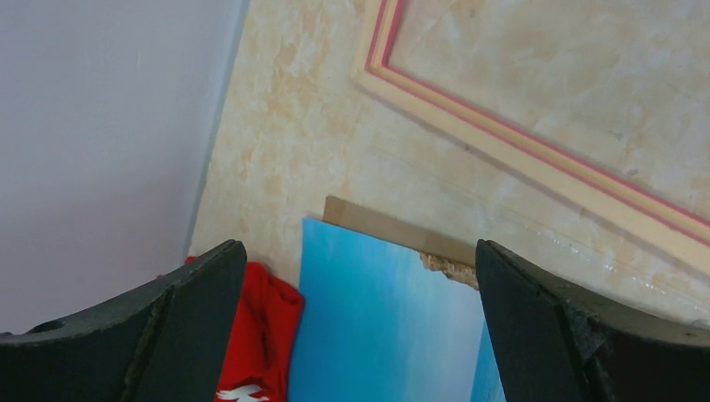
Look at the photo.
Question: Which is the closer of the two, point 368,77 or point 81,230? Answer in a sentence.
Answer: Comparing point 368,77 with point 81,230, the nearer to the camera is point 368,77.

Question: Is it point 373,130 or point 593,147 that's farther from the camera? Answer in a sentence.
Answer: For point 373,130 versus point 593,147, the deeper object is point 373,130.

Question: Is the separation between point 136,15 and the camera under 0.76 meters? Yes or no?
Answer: yes

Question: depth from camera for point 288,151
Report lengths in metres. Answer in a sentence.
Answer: From the lens, point 288,151 is about 0.428 meters away.

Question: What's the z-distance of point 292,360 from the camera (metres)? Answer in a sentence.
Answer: In this image, the depth of point 292,360 is roughly 0.443 meters.

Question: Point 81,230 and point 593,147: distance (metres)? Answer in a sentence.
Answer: Measured in 3D, the distance from point 81,230 to point 593,147 is 0.524 meters.

